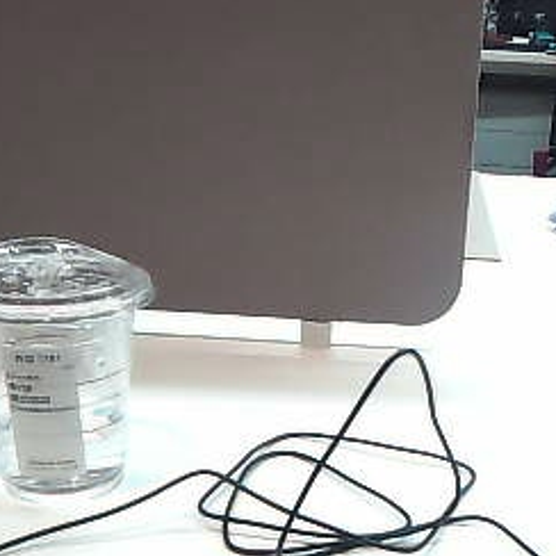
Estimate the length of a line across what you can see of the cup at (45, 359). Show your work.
Real size: about 12.7 cm
Opposite edges: (45, 238), (45, 495)
Apparent size = 495 - 238 = 257 px
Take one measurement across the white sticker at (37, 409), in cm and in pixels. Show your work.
Real size: about 3.0 cm
Opposite edges: (12, 411), (78, 407)
Apparent size = sqrt((78 - 12)^2 + (411 - 407)^2) = 66 px
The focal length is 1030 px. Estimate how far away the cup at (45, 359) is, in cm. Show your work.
Depth = focal length * real size / apparent size = 1030 * 12.7 / 257 = 50.9 cm
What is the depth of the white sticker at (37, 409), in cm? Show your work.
Depth = focal length * real size / apparent size = 1030 * 3.0 / 66 = 46.8 cm
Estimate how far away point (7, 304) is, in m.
0.465
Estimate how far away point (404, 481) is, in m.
0.553
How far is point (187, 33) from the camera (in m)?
0.642
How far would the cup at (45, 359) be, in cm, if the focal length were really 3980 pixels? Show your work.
Depth = focal length * real size / apparent size = 3980 * 12.7 / 257 = 196.7 cm
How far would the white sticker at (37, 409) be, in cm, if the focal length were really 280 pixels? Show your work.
Depth = focal length * real size / apparent size = 280 * 3.0 / 66 = 12.7 cm
